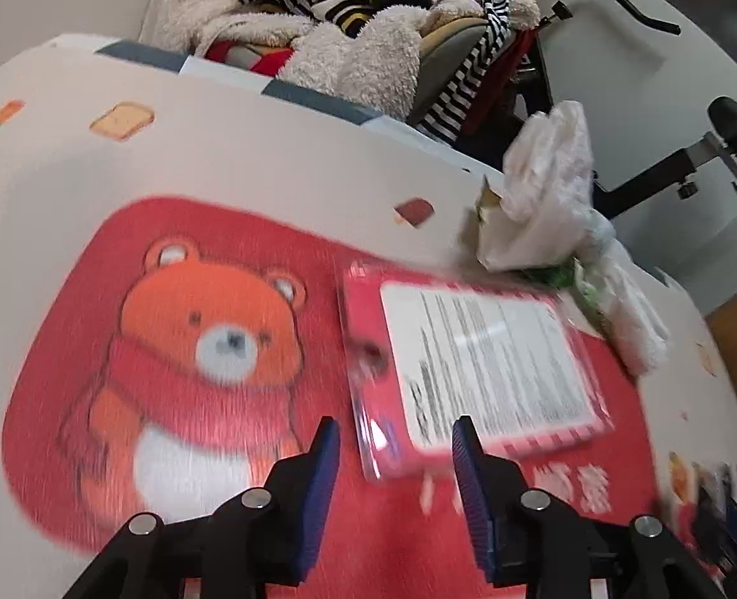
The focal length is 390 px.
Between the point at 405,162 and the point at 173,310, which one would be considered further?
the point at 405,162

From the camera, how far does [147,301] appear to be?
15.4 centimetres

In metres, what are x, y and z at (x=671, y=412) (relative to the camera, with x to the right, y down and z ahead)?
(0.269, 0.097, 0.258)

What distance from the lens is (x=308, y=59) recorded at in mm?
447

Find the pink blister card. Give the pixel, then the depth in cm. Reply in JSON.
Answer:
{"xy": [473, 373], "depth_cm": 18.3}

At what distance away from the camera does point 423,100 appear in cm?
47.1

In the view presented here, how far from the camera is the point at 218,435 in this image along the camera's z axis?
135mm

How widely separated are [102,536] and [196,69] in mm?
354

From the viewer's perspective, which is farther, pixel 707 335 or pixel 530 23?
pixel 530 23

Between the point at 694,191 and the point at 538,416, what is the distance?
0.844m

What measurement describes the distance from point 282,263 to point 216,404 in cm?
8.1

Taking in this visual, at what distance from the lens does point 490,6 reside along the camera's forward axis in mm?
414

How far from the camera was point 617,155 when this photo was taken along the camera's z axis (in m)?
0.920

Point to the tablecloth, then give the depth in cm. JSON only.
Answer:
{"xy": [194, 361], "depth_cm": 14.9}

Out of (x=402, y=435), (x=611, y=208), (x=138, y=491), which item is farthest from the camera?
(x=611, y=208)

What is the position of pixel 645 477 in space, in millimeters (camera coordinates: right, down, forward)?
(195, 124, 202)

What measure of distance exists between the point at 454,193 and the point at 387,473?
23.1 centimetres

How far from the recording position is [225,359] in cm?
15.5

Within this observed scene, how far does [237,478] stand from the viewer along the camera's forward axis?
0.128 metres
